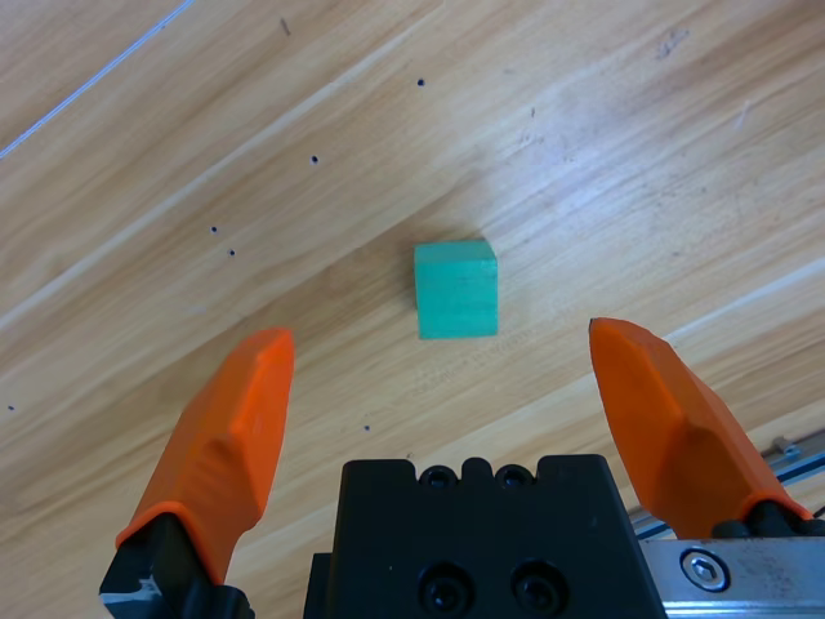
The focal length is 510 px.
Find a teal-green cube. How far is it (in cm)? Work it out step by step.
Location: (456, 288)
Edge pixels: (415, 291), (496, 288)
Span in pixels = √((496 - 415)² + (291 - 288)²) = 81 px
True span ≈ 4.0 cm
Depth = focal length × true span / span in pixels = 510 × 4.0 / 81 = 25.2 cm
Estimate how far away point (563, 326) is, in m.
0.300
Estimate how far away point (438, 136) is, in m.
0.262
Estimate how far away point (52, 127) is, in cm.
26.4
